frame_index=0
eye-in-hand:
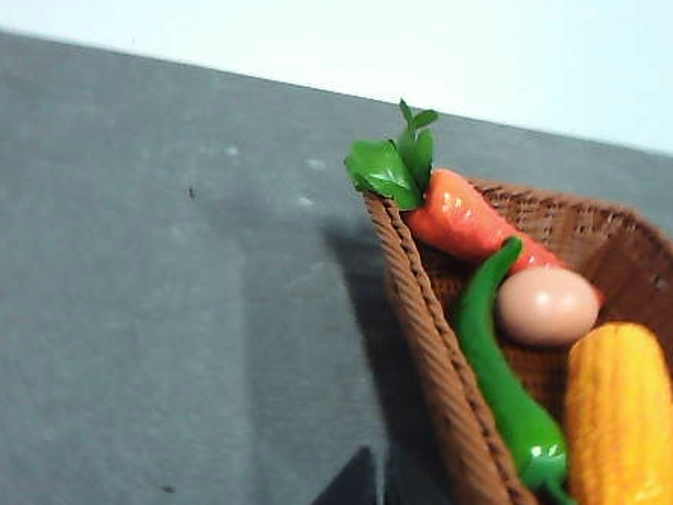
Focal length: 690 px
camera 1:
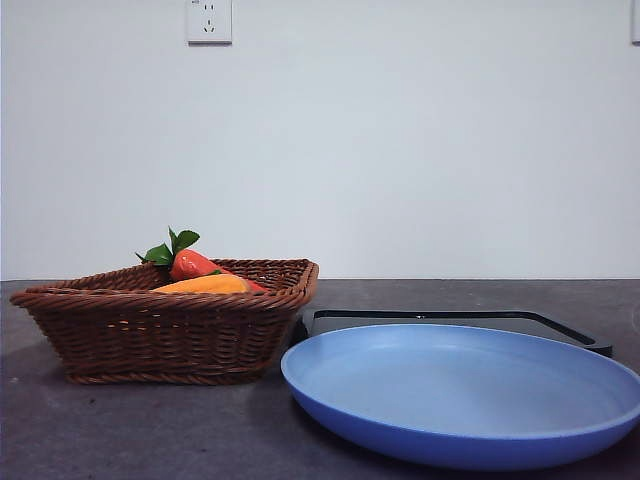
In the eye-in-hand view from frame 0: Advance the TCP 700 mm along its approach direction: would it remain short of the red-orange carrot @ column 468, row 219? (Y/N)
N.
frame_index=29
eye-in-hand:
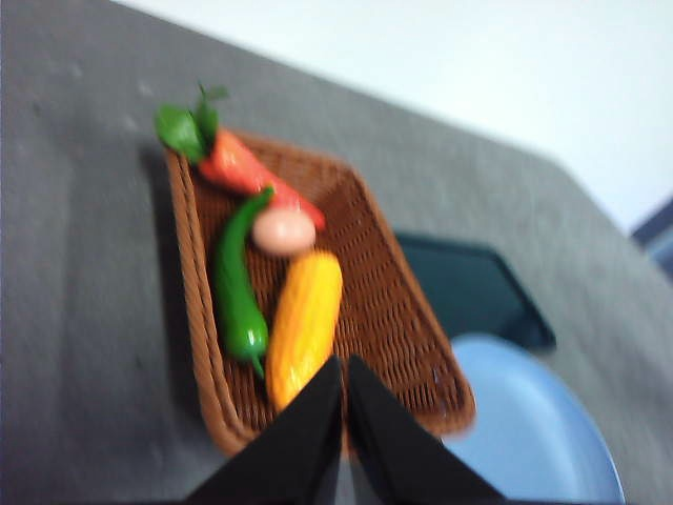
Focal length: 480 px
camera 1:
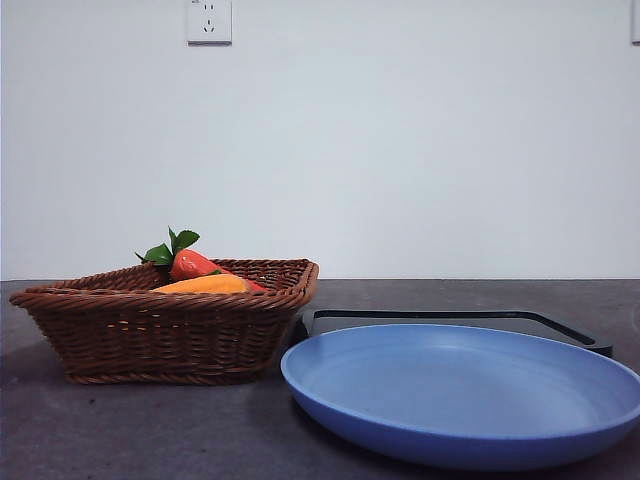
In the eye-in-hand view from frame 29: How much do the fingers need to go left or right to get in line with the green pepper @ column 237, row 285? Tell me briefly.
Should be 77 mm left.
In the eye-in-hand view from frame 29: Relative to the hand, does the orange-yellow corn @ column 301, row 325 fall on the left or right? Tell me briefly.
Left, as far as I can tell.
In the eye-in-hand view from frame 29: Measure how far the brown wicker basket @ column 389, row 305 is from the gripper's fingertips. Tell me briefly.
288 mm from the fingertips.
